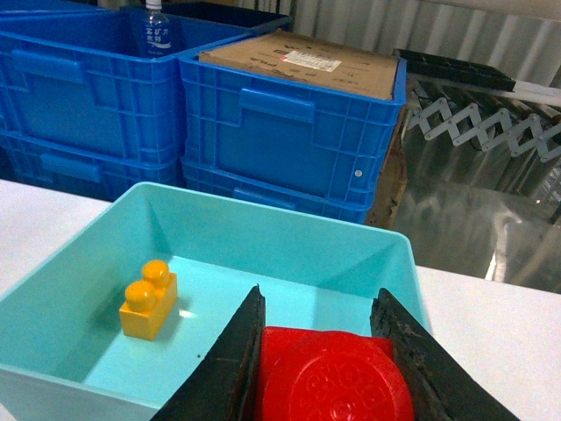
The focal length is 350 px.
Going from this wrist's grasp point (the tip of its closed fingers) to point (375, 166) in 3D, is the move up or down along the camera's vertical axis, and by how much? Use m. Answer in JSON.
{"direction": "up", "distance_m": 0.099}

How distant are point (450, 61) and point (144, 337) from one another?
1598 millimetres

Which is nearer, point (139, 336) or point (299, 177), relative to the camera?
point (139, 336)

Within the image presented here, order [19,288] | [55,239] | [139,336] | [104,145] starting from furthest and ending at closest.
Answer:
1. [104,145]
2. [55,239]
3. [139,336]
4. [19,288]

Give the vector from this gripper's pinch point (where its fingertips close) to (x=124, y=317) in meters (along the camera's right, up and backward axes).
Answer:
(-0.160, -0.070, -0.226)

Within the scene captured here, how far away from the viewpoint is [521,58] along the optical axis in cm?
162.8

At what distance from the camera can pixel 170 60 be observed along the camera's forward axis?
1.583ft

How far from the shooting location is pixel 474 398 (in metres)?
0.064

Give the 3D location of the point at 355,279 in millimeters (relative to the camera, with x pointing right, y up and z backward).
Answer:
(83, -72, -419)

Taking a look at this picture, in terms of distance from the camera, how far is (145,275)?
0.341 metres

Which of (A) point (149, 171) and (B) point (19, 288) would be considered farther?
(A) point (149, 171)

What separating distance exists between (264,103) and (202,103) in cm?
10.3

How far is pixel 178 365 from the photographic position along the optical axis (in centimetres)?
32.6

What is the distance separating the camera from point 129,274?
40.2cm

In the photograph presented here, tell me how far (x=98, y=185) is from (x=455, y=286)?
57.3 cm

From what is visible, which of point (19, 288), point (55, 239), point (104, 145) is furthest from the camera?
point (104, 145)

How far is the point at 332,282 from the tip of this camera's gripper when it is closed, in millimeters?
335

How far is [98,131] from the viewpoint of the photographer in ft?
1.749

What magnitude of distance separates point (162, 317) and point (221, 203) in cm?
13.6

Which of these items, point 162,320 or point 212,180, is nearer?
point 162,320

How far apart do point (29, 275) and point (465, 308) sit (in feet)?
1.530

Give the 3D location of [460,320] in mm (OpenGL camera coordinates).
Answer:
(214, -125, -428)

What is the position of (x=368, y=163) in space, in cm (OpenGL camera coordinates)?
(11.6, 7.8, -49.3)

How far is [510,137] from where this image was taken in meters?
1.259

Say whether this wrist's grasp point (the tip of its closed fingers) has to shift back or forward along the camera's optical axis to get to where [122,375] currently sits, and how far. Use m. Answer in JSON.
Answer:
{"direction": "forward", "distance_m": 0.210}

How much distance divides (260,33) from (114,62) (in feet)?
1.576

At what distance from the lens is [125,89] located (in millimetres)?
485
